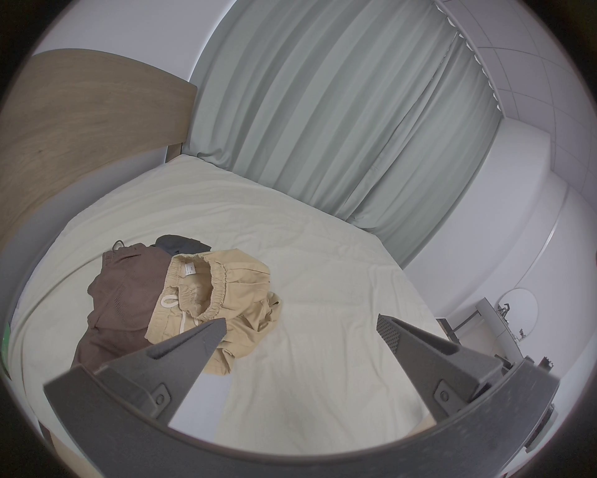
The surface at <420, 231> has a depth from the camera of 5.5 feet.
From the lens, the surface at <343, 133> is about 3.4 feet away.
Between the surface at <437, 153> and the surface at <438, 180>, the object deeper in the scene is the surface at <438, 180>.
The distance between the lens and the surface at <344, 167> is 4.0 feet.
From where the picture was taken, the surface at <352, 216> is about 5.0 feet away.
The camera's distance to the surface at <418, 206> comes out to 4.9 feet.
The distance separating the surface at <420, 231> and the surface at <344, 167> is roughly 4.2 feet.
